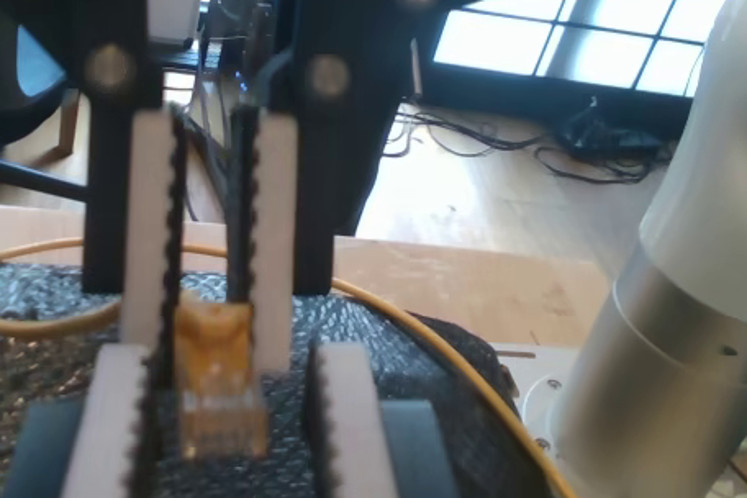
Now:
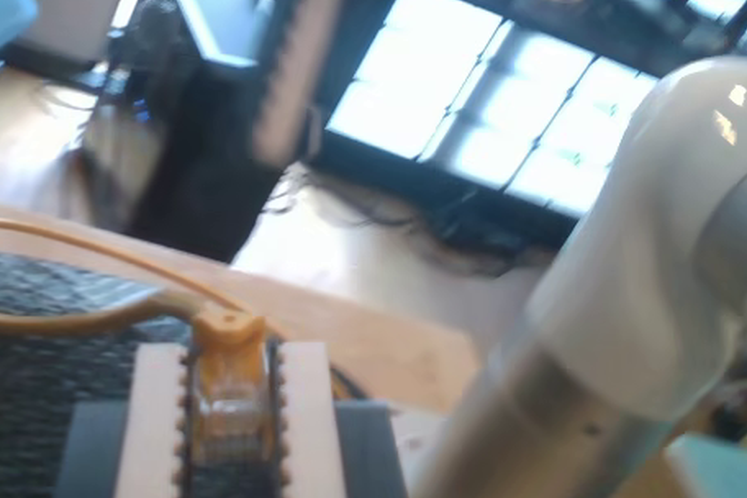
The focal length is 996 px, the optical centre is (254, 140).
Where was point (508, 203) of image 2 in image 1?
[640, 102]
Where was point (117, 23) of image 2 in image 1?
out of view
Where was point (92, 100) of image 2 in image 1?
[191, 79]
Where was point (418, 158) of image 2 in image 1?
[534, 73]
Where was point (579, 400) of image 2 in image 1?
[709, 323]
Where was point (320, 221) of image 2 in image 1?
[441, 157]
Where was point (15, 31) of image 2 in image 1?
hidden
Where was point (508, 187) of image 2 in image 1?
[637, 85]
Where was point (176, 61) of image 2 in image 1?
[264, 26]
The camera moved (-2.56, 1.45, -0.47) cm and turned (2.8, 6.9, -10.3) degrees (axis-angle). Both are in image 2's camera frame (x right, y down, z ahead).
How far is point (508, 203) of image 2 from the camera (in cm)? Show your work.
Match in image 1: (640, 102)
Lens distortion: small
Without the rotation = (640, 102) rotated by (-2.8, -6.9, 10.3) degrees = (505, 208)
Parallax in y = 208 - 203 = 5 px, too small to triangulate
Estimated depth ≈ 296.4 cm
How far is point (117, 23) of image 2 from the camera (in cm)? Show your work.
Match in image 1: out of view, so can't triangulate
Estimated depth ≈ 234.7 cm
